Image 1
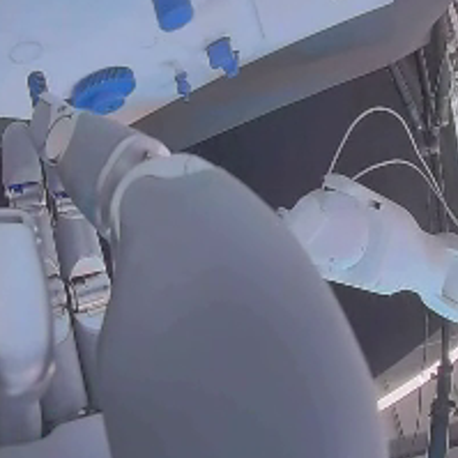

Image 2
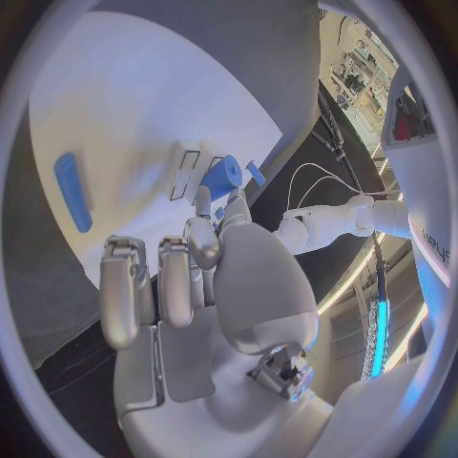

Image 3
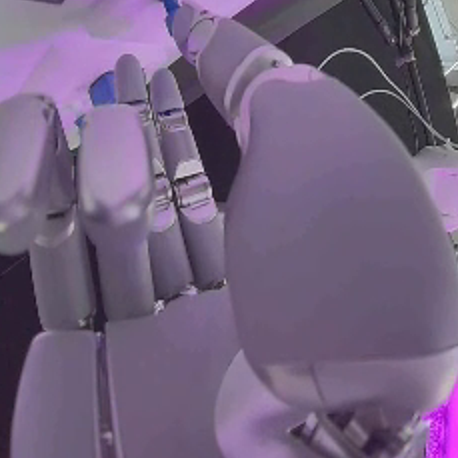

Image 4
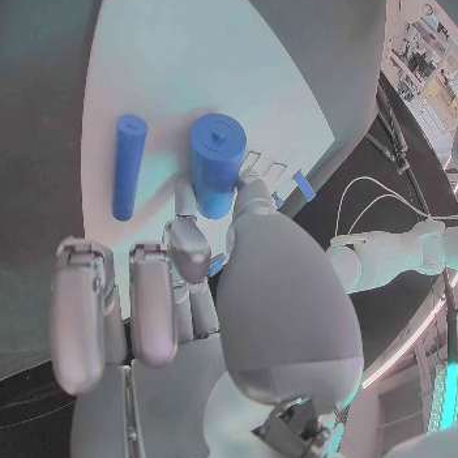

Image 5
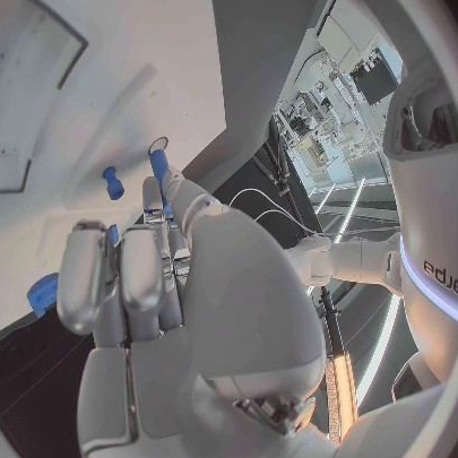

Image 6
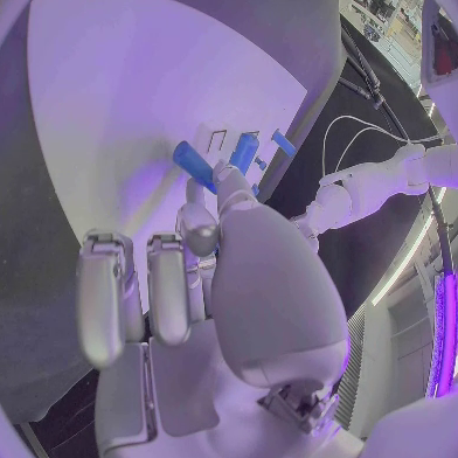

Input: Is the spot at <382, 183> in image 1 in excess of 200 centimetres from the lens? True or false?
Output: False
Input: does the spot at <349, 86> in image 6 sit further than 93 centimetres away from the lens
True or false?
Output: False
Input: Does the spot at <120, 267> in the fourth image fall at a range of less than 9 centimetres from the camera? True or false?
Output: False
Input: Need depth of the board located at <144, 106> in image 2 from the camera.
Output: 6.0 centimetres
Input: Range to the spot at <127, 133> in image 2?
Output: 6.3 centimetres
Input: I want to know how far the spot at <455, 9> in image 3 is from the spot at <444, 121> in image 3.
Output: 236.3 centimetres
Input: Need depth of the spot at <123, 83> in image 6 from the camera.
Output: 5.5 centimetres
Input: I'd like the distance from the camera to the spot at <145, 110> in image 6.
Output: 7.5 centimetres
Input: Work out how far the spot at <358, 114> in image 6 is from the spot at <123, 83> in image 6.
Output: 80.2 centimetres
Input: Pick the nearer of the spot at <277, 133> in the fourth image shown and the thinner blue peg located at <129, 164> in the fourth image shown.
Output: The thinner blue peg located at <129, 164> in the fourth image shown
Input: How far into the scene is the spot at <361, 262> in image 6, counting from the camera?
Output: 86.4 centimetres
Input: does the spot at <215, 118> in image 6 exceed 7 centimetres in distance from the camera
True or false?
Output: True
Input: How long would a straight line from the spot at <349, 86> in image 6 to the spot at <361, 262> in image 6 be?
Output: 89.3 centimetres
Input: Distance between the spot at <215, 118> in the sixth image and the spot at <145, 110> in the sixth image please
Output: 6.8 centimetres
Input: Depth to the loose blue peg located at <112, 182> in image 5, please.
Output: 9.5 centimetres
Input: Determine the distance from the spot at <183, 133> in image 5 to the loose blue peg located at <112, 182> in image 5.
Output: 8.7 centimetres
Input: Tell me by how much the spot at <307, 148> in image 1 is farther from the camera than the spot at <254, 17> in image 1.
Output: 50.6 centimetres
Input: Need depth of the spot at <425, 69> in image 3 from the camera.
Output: 100.0 centimetres
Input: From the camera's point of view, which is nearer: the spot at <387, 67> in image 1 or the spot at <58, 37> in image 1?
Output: The spot at <58, 37> in image 1
